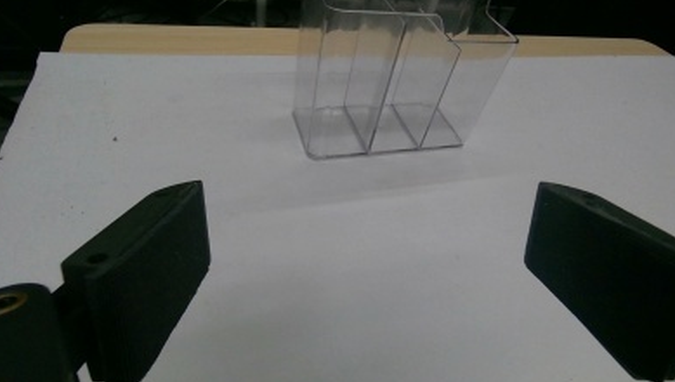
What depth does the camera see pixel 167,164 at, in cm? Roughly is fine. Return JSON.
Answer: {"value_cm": 23}
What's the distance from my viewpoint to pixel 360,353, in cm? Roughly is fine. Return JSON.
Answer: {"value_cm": 17}
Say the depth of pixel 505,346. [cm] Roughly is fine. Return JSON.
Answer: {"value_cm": 19}
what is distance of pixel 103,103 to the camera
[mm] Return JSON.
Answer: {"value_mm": 261}
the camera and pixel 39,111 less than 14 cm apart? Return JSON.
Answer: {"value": false}
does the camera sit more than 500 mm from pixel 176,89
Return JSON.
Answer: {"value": false}
